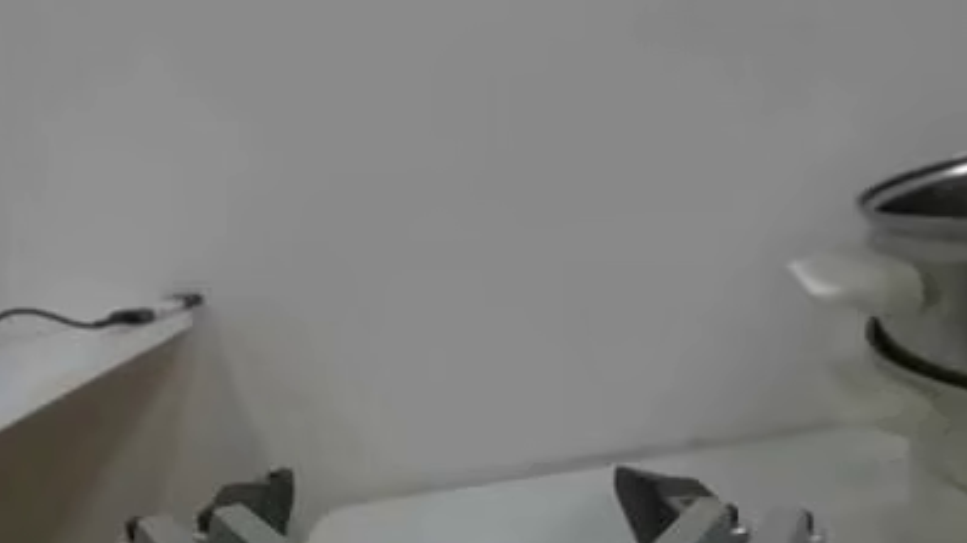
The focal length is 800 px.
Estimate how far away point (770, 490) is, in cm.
58.6
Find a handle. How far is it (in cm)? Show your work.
Location: (858, 278)
Endpoints: (793, 261), (924, 298)
Size in the image = sqrt((924 - 793)**2 + (298 - 261)**2) = 136 px
Physical size ~ 6.4 cm
Distance = focal length * physical size / size in the image = 800 * 6.4 / 136 = 37.6 cm
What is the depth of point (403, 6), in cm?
67.0
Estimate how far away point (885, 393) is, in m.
0.38
